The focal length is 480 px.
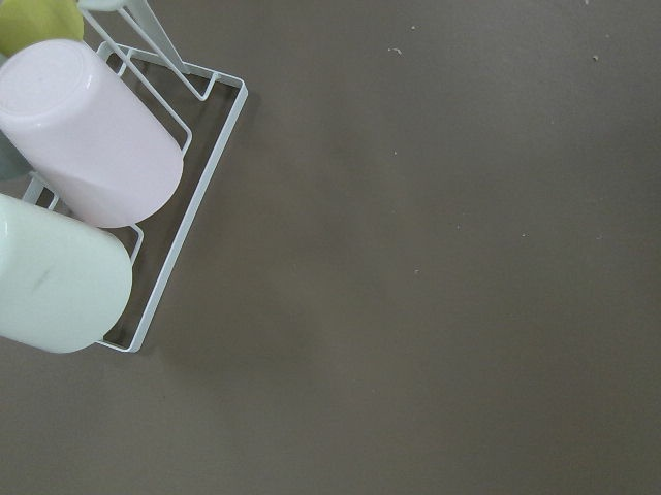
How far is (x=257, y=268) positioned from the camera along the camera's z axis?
0.366m

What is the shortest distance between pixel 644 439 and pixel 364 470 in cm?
19.1

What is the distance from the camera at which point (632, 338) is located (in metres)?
0.338

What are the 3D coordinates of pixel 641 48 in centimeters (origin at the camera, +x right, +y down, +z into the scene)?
(25.3, -16.4, 38.9)

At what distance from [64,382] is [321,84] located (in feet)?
1.003

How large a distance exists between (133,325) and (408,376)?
20.7cm

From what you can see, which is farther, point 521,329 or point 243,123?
point 243,123

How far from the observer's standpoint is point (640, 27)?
1.291 ft

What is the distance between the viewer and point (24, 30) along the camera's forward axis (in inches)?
10.91

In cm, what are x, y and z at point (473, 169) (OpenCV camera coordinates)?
(11.1, -6.3, 37.4)

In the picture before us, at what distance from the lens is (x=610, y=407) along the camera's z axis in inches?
12.95

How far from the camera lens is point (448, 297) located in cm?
35.2

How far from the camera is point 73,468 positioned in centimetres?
34.0

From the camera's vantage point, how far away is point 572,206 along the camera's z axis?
362mm

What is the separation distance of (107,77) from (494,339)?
0.957ft

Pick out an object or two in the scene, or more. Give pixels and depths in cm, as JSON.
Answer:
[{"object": "cup rack", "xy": [192, 215], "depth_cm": 37.7}]

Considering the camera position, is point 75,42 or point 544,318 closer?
point 75,42

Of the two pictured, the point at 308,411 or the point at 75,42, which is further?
the point at 308,411
